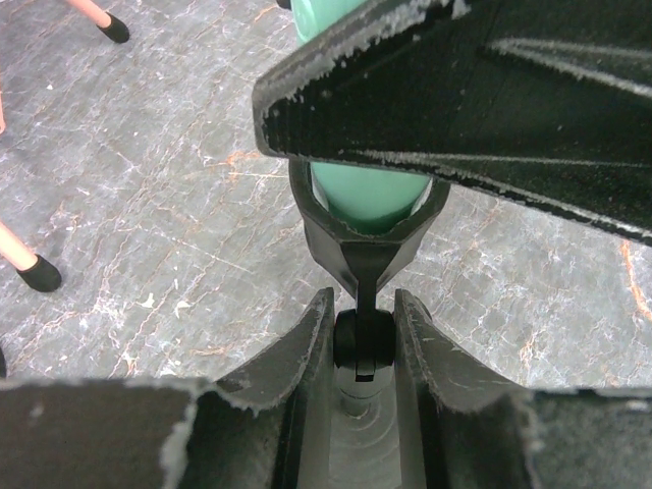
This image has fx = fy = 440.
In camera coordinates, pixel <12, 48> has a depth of 44 centimeters.
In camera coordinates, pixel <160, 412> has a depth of 3 centimeters.
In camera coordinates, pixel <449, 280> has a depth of 34 centimeters.
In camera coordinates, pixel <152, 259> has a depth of 35 centimeters.
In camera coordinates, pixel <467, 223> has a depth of 36 centimeters.
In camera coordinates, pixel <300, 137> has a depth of 7 centimeters.
